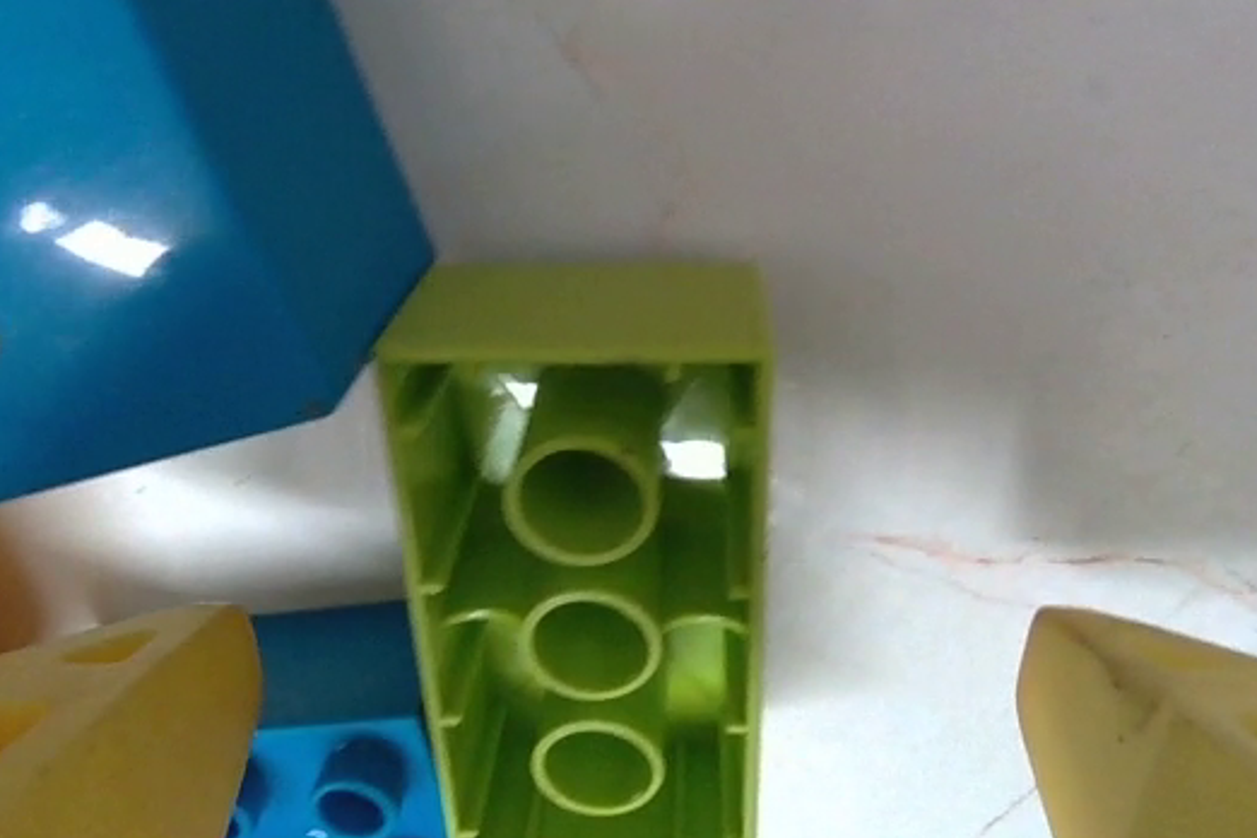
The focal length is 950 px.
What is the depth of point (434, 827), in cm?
10.7
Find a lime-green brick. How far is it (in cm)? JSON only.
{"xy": [579, 569], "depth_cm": 8.6}
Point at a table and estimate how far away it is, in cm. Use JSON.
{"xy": [947, 25], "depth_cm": 8.3}
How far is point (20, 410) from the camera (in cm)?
6.8
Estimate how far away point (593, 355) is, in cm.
7.5
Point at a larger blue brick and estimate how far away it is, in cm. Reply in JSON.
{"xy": [104, 172], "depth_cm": 6.0}
